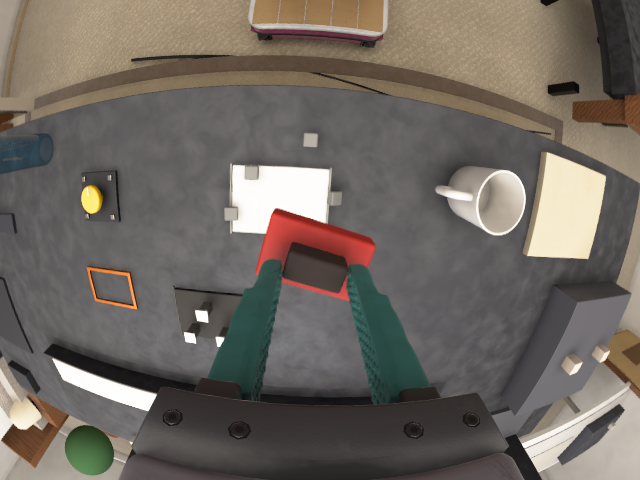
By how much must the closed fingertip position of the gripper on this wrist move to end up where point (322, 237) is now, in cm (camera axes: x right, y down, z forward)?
(0.5, -2.2, 0.6)

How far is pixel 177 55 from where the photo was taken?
0.908 m

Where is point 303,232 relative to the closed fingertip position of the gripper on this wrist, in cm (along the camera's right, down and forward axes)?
(-0.7, -2.5, 0.5)

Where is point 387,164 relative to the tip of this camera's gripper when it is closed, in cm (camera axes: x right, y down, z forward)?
(10.2, -13.2, 22.7)

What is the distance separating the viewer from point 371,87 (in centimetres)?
99.4

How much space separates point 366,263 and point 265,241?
66mm

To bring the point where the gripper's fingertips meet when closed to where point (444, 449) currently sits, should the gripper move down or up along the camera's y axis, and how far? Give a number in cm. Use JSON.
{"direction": "down", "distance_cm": 2.3}

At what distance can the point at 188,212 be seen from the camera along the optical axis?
40.5cm

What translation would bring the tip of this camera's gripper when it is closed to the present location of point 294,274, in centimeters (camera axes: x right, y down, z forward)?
(-1.1, -0.1, -0.8)

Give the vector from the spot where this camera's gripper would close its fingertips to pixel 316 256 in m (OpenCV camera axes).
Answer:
(0.001, -0.011, -0.007)

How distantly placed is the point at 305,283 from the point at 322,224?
4.1 centimetres

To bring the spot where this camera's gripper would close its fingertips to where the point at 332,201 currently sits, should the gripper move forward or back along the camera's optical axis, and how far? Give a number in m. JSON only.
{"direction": "forward", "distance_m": 0.222}

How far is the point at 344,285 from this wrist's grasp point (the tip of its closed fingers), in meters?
0.028

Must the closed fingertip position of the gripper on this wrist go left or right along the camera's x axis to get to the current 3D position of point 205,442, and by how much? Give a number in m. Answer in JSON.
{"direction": "left", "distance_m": 0.020}

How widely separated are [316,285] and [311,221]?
4.2cm

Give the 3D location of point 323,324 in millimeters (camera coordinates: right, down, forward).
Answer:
(6, 148, 475)

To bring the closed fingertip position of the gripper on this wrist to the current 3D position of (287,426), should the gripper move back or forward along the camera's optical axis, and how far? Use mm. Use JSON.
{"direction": "back", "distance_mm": 118}

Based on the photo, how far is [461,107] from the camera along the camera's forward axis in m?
1.019

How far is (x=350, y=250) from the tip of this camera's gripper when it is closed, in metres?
0.028

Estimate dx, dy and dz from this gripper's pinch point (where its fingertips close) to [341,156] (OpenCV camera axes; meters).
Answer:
(0.034, -0.140, 0.221)
